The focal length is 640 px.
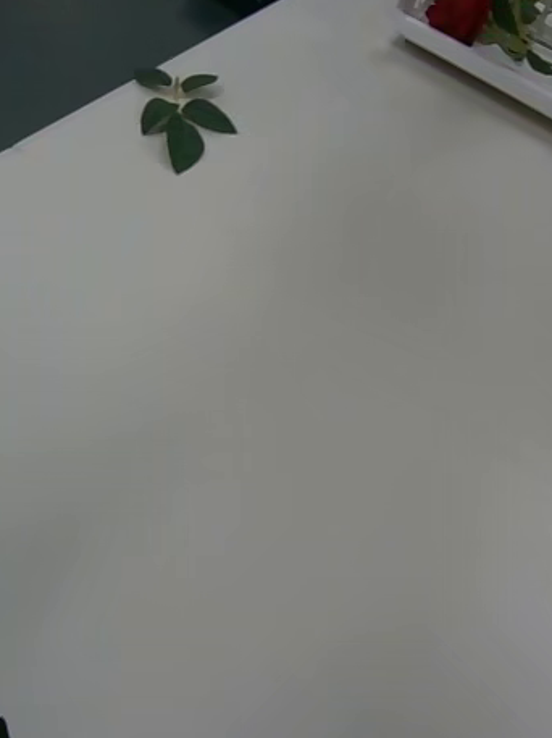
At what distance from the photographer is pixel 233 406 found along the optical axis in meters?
0.471

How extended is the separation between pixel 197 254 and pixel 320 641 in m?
0.333

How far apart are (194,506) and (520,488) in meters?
0.253

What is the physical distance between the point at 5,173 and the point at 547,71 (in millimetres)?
735

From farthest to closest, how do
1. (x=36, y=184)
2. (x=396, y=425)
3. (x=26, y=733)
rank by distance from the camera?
1. (x=36, y=184)
2. (x=396, y=425)
3. (x=26, y=733)

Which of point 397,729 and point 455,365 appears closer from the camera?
point 397,729

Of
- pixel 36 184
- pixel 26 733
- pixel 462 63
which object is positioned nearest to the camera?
pixel 26 733

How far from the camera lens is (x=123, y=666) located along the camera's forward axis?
351 millimetres

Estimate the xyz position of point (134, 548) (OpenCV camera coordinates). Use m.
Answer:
(-0.089, 0.113, 0.393)

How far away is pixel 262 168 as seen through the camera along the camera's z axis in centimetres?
64.4

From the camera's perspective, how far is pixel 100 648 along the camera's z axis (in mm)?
354

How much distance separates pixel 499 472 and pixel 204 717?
28.5cm

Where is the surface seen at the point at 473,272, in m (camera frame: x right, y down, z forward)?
(0.194, -0.094, 0.624)

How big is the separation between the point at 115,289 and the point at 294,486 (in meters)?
0.214

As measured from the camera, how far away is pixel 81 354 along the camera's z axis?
0.471m

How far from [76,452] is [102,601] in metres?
0.102

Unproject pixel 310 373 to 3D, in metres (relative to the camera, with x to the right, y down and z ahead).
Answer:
(0.028, 0.005, 0.504)

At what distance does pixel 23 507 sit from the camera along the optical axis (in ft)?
1.291

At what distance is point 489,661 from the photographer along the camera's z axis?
39.5 centimetres

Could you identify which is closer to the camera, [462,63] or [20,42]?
[462,63]

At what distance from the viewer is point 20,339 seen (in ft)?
1.531

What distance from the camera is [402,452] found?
478 mm

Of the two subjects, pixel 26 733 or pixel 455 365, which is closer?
pixel 26 733
